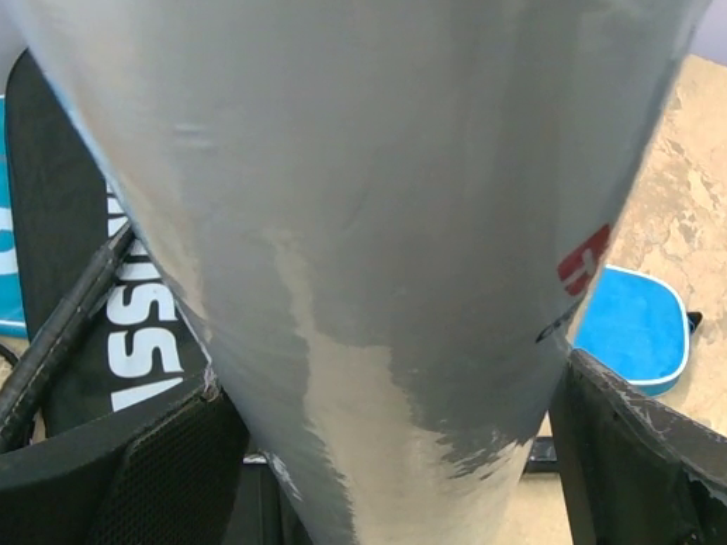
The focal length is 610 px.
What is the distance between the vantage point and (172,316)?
45.9 centimetres

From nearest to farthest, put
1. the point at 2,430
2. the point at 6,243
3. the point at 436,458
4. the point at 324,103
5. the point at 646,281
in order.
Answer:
the point at 324,103 < the point at 436,458 < the point at 2,430 < the point at 646,281 < the point at 6,243

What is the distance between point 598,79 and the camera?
0.054 m

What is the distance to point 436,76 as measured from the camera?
51mm

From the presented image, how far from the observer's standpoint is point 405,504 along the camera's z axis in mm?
124

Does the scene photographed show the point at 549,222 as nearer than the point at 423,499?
Yes

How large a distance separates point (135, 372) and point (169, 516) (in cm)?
35.1

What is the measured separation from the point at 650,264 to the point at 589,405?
41.1 centimetres

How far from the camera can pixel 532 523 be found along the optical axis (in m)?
0.371

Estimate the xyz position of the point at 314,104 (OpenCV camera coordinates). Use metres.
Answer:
(-0.004, -0.014, 0.053)

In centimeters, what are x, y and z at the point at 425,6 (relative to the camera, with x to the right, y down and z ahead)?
(0.5, -2.1, 4.7)

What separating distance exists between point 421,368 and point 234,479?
0.079m

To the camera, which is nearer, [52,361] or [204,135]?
[204,135]

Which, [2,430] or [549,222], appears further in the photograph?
[2,430]

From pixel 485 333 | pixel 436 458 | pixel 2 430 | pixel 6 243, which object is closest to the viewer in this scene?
pixel 485 333

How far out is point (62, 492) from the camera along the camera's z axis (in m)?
0.080

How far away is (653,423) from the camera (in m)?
0.096

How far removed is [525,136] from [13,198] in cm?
57.0

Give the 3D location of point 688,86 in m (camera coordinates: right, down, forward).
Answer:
(0.358, -0.206, 0.620)

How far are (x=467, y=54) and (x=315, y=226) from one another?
0.077 ft

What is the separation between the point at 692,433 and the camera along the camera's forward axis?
90 mm

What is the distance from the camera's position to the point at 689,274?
0.474 m
